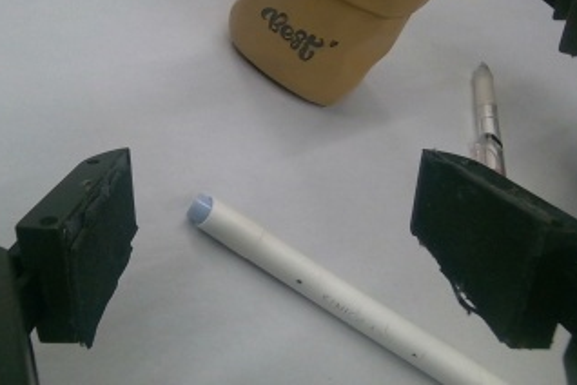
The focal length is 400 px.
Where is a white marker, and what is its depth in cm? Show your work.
Position in the image: (331, 295)
Endpoints: (334, 317), (353, 288)
Size in pixels = √((353 − 334)² + (317 − 288)²) = 35 px
Real size ≈ 1.2 cm
Distance = focal length × real size ÷ size in pixels = 400 × 1.2 ÷ 35 = 13.7 cm
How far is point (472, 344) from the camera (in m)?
0.16
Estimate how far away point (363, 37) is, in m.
0.17
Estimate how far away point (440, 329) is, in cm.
15.6
